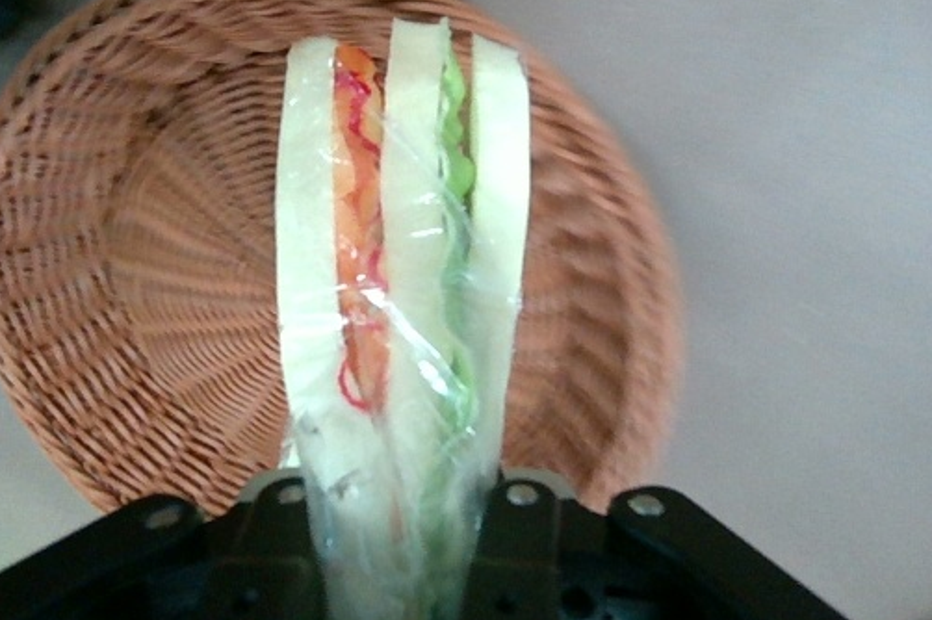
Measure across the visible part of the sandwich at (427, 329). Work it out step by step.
Actual size ~ 3.8 cm
Endpoints: (281, 329), (515, 329)
Size in pixels = 515 - 281 = 234 px
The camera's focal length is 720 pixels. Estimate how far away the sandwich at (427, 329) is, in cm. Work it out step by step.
Distance = focal length * actual size / size in pixels = 720 * 3.8 / 234 = 11.7 cm
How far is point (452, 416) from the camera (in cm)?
11.2
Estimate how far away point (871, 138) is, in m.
0.278
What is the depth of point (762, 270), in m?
0.303
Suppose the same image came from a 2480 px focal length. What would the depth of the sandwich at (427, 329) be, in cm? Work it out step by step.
Distance = focal length * actual size / size in pixels = 2480 * 3.8 / 234 = 40.3 cm
